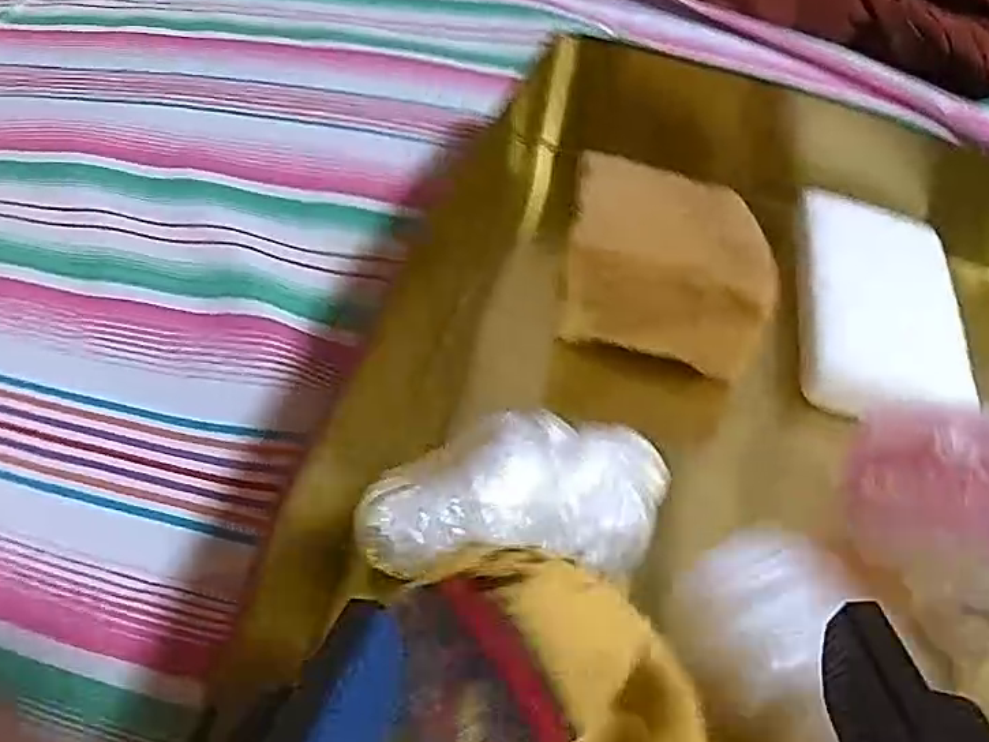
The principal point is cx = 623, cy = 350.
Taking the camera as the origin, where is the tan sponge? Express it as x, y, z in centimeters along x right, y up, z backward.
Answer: (1.5, 3.5, -22.8)
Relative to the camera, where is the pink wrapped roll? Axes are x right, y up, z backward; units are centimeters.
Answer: (7.9, -1.9, -16.4)
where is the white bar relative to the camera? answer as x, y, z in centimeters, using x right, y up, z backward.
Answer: (9.0, 3.1, -26.5)
